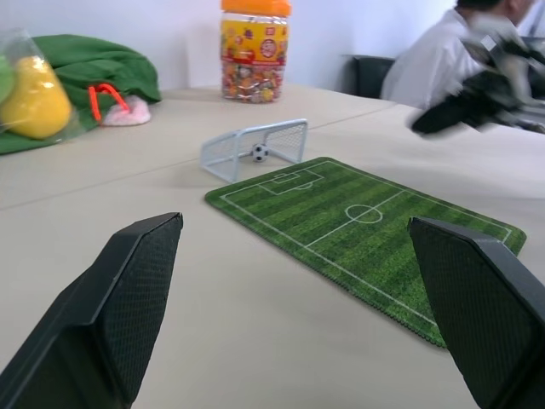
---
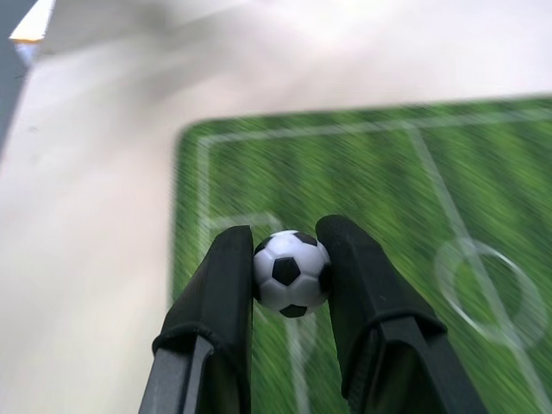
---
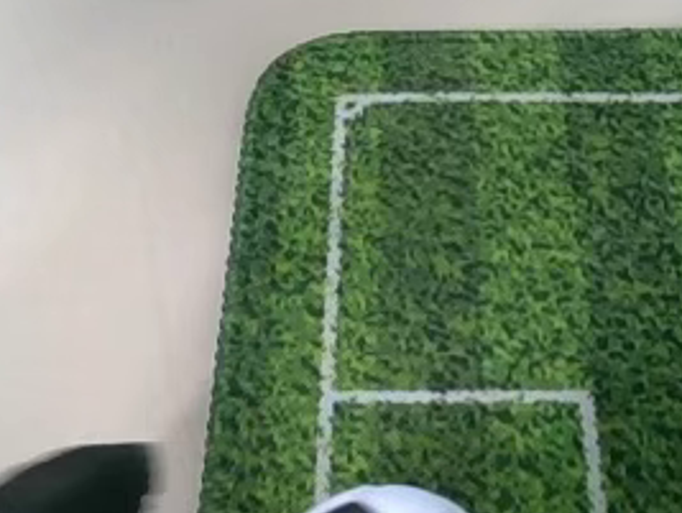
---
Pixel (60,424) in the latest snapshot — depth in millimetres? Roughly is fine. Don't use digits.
One hundred nineteen millimetres
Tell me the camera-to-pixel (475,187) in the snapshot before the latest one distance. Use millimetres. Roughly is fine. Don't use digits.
One hundred fifty-eight millimetres
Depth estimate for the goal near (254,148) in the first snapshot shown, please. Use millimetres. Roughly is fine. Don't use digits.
Four hundred two millimetres
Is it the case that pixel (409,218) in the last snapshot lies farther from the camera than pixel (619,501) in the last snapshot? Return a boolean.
True
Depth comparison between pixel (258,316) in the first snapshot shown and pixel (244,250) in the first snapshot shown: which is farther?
Pixel (244,250) in the first snapshot shown
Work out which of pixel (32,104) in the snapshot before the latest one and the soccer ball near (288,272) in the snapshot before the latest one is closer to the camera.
The soccer ball near (288,272) in the snapshot before the latest one
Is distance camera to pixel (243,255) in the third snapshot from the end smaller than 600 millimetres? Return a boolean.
True
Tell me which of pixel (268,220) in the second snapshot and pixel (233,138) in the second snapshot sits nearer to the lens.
Pixel (268,220) in the second snapshot
